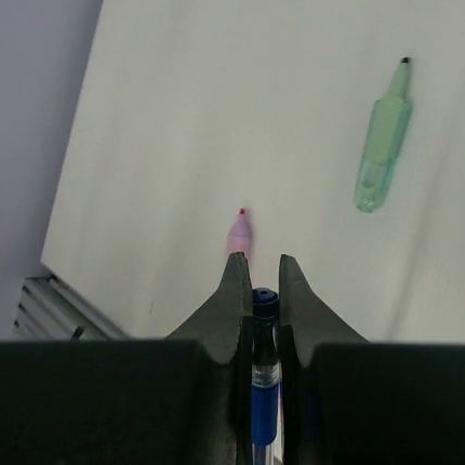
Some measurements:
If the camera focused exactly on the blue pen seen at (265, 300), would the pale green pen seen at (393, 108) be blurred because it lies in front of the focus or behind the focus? Behind the focus
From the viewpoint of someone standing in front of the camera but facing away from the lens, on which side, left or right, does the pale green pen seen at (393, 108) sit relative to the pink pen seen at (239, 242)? Right
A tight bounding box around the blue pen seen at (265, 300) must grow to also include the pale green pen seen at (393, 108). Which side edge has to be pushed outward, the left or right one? Right
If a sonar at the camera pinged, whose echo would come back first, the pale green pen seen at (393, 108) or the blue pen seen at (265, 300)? The blue pen
